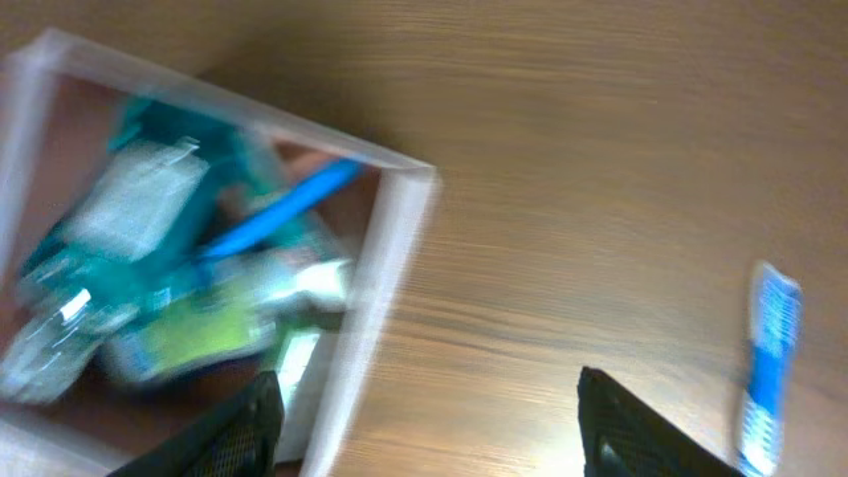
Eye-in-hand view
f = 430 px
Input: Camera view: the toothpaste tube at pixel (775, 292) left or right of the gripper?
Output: Right for the toothpaste tube at pixel (775, 292).
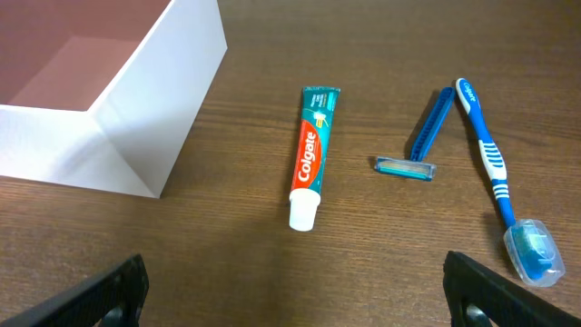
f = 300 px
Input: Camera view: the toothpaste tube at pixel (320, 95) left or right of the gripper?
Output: Right for the toothpaste tube at pixel (320, 95).
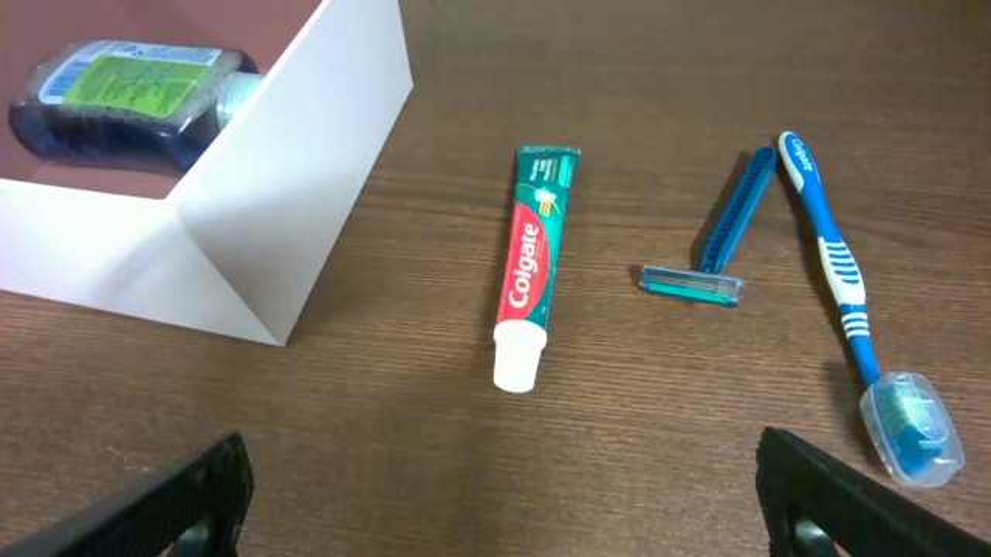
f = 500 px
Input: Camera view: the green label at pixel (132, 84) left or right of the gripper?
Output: Left for the green label at pixel (132, 84).
